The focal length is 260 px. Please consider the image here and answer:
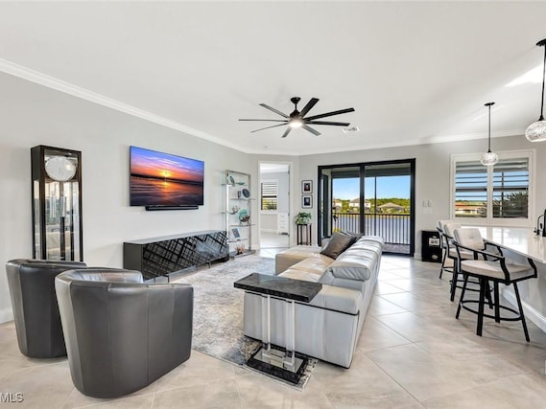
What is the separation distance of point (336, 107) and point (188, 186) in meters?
2.99

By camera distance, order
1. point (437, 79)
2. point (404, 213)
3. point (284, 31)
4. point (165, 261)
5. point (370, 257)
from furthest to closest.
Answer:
point (404, 213)
point (165, 261)
point (437, 79)
point (370, 257)
point (284, 31)

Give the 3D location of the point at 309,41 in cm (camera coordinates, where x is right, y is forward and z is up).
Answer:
(32, 233, 145)

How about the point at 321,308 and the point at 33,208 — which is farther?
the point at 33,208

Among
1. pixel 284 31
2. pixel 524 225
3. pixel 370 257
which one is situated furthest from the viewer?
pixel 524 225

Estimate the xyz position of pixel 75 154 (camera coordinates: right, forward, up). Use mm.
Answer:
(-2359, 3003, 592)

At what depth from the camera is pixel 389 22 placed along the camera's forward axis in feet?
6.88

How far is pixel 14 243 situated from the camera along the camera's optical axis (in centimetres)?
269

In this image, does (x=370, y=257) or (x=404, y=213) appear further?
(x=404, y=213)

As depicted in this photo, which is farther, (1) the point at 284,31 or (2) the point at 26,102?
(2) the point at 26,102

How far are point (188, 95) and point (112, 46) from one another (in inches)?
45.6

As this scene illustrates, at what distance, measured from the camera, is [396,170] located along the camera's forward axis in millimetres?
6608

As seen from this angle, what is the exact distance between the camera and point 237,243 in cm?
634

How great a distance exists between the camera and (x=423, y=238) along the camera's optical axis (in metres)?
5.88

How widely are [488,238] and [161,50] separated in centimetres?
399

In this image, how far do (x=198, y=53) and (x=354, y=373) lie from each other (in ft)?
10.1

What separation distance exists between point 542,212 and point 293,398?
6.19 m

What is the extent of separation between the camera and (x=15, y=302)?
1.98 metres

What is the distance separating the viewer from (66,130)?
314 centimetres

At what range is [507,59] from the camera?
8.81 ft

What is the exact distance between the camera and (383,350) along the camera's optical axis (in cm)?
228

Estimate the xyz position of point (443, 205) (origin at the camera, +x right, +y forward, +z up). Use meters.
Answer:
(3.78, 5.90, -0.03)

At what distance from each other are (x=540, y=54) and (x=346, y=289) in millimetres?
2950
